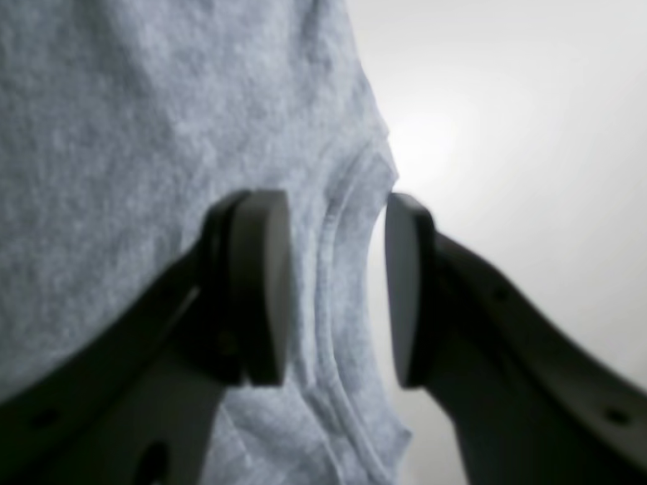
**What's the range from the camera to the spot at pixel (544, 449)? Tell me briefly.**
Roughly 58 mm from the viewpoint.

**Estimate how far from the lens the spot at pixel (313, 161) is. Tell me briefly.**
About 235 mm from the camera.

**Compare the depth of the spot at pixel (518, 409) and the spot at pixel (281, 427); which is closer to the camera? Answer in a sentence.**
It's the spot at pixel (518, 409).

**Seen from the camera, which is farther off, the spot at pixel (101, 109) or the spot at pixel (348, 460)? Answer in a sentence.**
The spot at pixel (348, 460) is more distant.

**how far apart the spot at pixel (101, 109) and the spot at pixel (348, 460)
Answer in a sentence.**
It comes to 195 mm.

